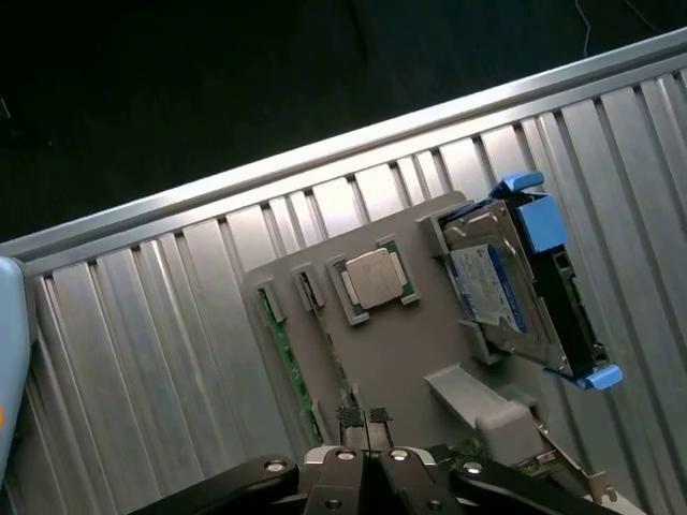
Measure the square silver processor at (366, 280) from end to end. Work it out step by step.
True size: about 4.5 cm
Edge pixels: (347, 289), (396, 269)
Size in the image = sqrt((396 - 347)^2 + (289 - 269)^2) = 53 px
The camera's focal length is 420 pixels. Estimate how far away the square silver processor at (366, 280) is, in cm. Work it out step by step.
Depth = focal length * true size / size in the image = 420 * 4.5 / 53 = 35.7 cm
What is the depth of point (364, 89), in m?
1.265
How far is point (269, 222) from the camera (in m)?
0.375
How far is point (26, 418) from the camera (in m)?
0.357
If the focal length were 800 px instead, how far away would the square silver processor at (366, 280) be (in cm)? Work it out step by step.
Depth = focal length * true size / size in the image = 800 * 4.5 / 53 = 67.9 cm
